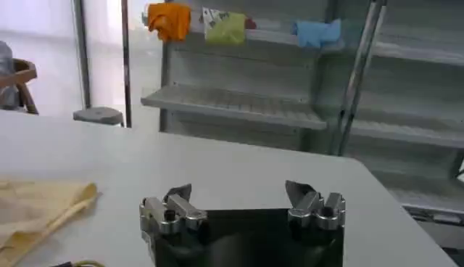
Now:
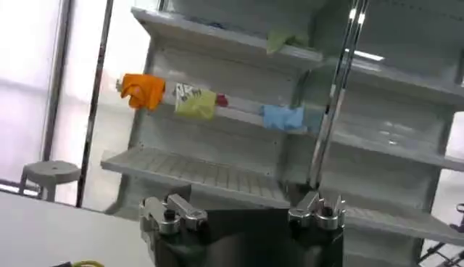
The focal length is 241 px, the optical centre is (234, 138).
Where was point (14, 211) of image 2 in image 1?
[88, 133]
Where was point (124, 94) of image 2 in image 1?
[152, 27]
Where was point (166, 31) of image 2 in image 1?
out of view
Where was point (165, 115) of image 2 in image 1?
[193, 49]
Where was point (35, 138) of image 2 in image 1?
[74, 88]
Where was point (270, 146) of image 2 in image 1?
[303, 70]
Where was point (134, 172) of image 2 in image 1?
[172, 106]
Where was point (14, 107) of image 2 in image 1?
[49, 60]
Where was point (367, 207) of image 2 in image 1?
[407, 124]
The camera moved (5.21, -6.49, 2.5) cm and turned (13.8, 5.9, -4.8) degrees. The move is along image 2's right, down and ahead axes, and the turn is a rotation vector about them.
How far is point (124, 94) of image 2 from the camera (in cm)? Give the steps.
Match in image 1: (152, 27)
Lens distortion: small
Corrected for the turn = (152, 27) rotated by (-13.8, -5.9, 4.8) degrees = (138, 82)
Disparity in x = 138 - 124 = 14 px
Pixels from centre = 138 - 234 = -96 px
Depth = (focal length * move right - pixels from centre * move ahead) / disparity = (241 * 5.21 - (-96) * 2.5) / 14 = (1255.61 - (-240)) / 14 = 1495.61 / 14 = 106.8 cm
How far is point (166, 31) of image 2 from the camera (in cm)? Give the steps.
Match in image 1: out of view, so can't triangulate
Depth ≈ 119.9 cm
